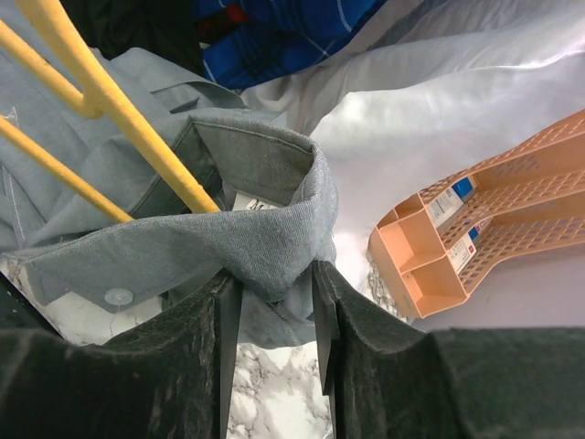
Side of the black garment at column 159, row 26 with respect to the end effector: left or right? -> left
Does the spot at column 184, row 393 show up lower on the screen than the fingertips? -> yes
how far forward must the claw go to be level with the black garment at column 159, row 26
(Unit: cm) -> approximately 36.3 centimeters
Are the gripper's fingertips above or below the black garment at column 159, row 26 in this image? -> below
